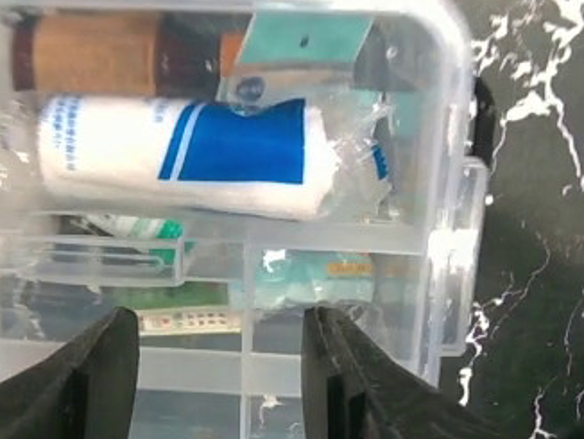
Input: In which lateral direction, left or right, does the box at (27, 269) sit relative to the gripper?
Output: left
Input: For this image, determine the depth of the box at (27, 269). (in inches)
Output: 8.4
